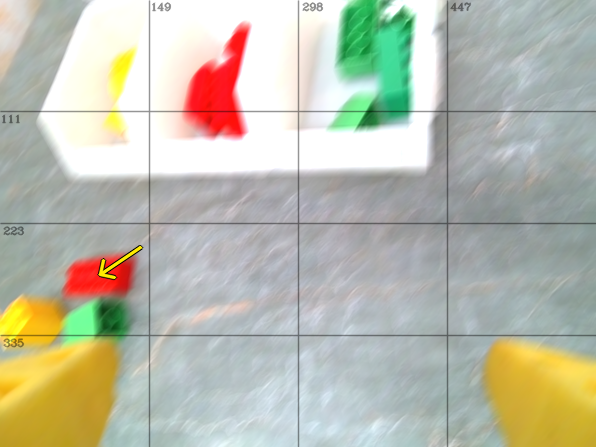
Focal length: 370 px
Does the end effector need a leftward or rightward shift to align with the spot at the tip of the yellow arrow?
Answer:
Left.
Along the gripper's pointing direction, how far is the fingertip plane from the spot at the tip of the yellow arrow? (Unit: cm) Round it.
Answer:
21 cm.
